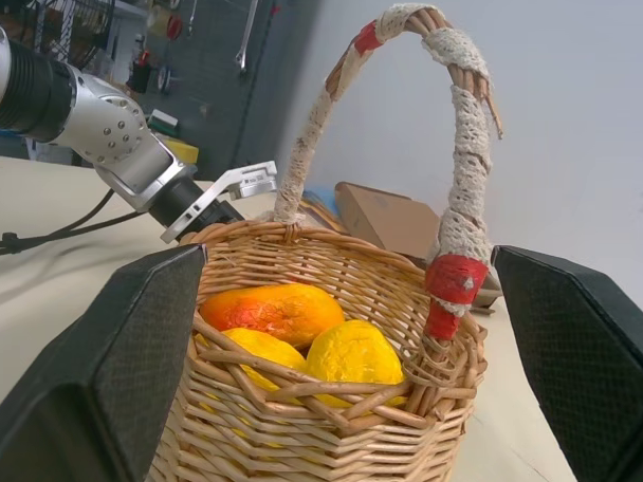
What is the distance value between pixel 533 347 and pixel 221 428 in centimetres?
12.9

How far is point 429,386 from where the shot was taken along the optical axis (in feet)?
0.534

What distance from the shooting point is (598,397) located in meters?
0.063

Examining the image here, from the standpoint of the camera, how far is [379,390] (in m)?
0.163

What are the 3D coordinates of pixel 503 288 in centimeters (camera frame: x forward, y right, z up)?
(9.7, 4.3, -1.1)

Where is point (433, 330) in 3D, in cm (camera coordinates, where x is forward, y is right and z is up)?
(16.3, 4.4, -3.5)

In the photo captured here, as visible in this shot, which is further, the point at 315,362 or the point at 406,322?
the point at 406,322

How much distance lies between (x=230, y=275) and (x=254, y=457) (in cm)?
15.6

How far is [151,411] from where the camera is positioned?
70mm

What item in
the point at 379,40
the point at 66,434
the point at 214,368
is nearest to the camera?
the point at 66,434

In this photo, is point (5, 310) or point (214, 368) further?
point (5, 310)

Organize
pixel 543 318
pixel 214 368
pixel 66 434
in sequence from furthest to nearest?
pixel 214 368
pixel 543 318
pixel 66 434

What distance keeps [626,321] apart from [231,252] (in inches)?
10.31

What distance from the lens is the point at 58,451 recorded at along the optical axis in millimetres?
54

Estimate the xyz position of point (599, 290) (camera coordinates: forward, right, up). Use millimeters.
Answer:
(68, 46, -8)

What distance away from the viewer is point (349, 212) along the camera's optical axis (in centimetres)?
70.7

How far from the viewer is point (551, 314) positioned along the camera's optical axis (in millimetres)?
76

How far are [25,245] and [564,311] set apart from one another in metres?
0.437

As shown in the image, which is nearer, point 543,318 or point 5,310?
point 543,318

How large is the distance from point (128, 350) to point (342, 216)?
0.672 meters

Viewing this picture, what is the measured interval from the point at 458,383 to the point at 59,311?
12.08 inches

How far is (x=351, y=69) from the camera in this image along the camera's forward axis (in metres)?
0.257

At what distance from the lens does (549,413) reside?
0.250 feet
